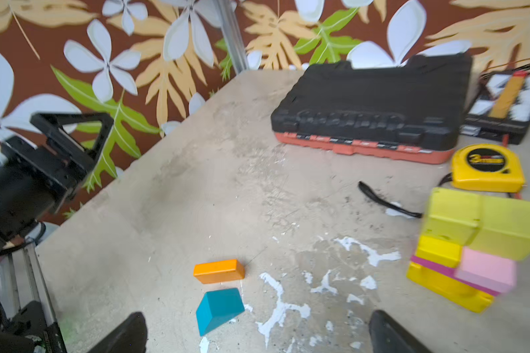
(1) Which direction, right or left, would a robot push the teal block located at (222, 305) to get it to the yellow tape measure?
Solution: right
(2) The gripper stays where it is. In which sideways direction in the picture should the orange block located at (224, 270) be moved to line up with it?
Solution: right
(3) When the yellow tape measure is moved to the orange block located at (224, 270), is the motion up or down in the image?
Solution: down
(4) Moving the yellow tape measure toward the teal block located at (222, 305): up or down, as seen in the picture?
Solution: down
